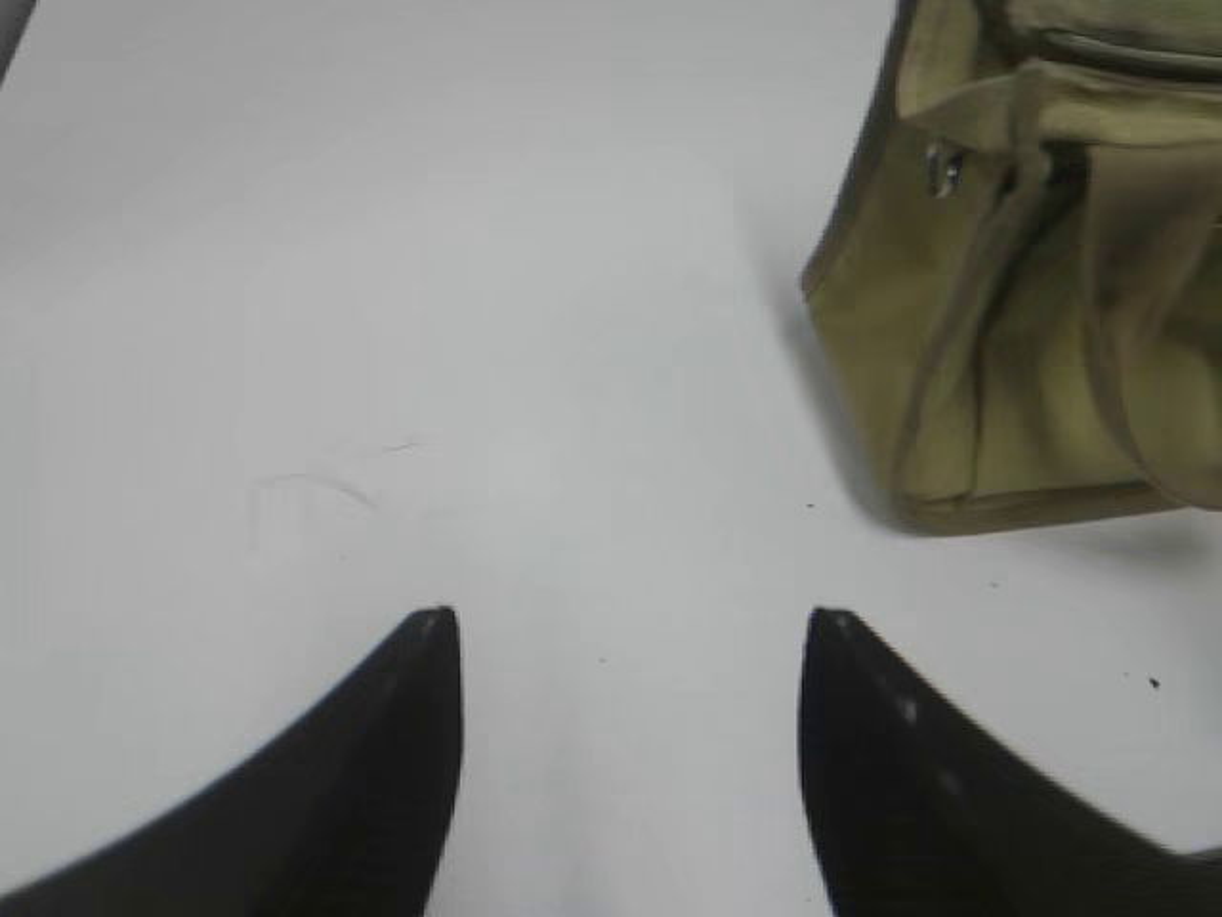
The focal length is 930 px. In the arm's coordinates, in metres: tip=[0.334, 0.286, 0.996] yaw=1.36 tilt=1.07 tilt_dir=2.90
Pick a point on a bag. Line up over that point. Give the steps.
Bag: at (1012, 285)
Going straight down, the gripper lands: below the image
Error right in the image ≈ 0.144 m
Error up in the image ≈ 0.208 m
Image right, in the arm's axes = (cos(yaw), sin(yaw)) = (cos(1.36), sin(1.36)) = (0.209, 0.978)
Image up, in the arm's axes = (-sin(yaw), cos(yaw)) = (-0.978, 0.209)
Move = error right × image right + error up × image up = 0.144 × (0.209, 0.978) + 0.208 × (-0.978, 0.209) = (-0.173, 0.184) m
Target = tip + move = (0.334, 0.286) + (-0.173, 0.184) = (0.161, 0.470) m
Length of the move = √((-0.173)² + 0.184²) = 0.253 m
Lined up before the move (within 0.02 m)? 0.253 ≥ 0.02, so no
